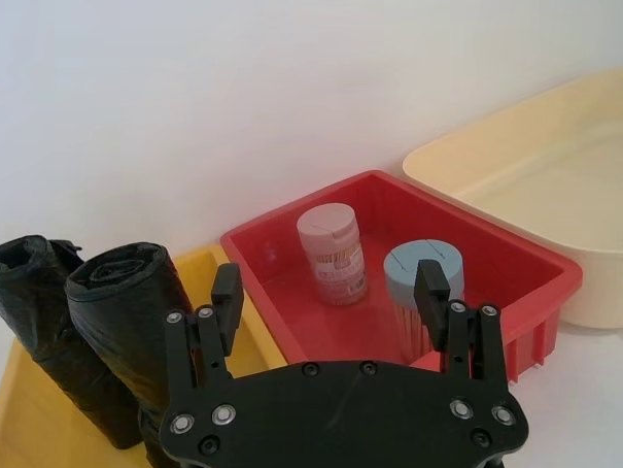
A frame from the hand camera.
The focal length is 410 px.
what is distance of the spot at pixel (x=437, y=447) to the camera
Report lengths in centimetres. Digits only. -> 9.5
How far is it from the spot at pixel (x=433, y=133) over to the spot at pixel (x=26, y=341)? Report lengths in centimetres. Digits only. -> 43.1
From this vantage point, how far off is the spot at pixel (x=444, y=78)? Report lengths in centimetres. Digits only. -> 44.4
Estimate the camera's range to the spot at pixel (x=326, y=39). Report lengths in centimetres. Digits only. -> 37.6
The spot at pixel (x=384, y=38) is how far from the camera? Report lengths in centimetres. Digits only. -> 39.7
Depth reading at the spot at pixel (x=549, y=145)? Report lengths in centimetres. Digits only. -> 51.8
